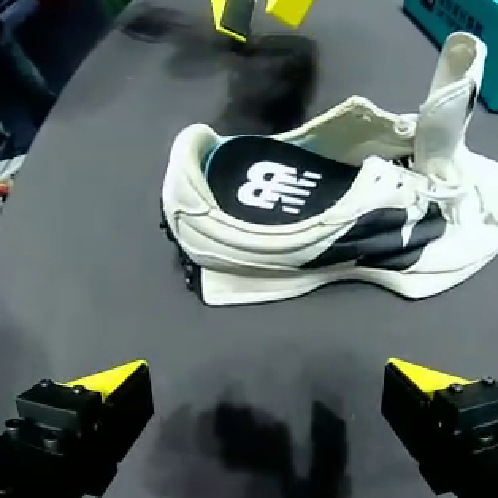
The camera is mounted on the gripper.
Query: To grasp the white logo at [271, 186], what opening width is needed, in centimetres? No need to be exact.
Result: 4 centimetres
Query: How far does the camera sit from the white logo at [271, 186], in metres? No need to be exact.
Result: 0.20 metres
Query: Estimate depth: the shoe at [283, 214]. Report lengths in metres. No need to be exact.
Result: 0.20 metres
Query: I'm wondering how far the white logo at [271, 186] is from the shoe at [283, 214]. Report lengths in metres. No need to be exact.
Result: 0.02 metres
